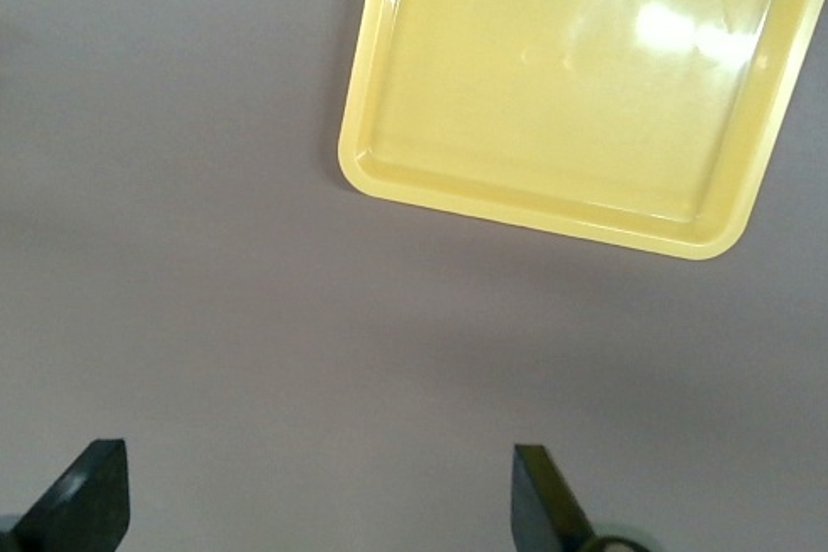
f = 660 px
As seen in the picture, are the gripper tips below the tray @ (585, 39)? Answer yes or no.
yes
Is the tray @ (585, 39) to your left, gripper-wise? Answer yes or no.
no
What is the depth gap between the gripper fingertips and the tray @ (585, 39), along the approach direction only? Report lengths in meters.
0.373m
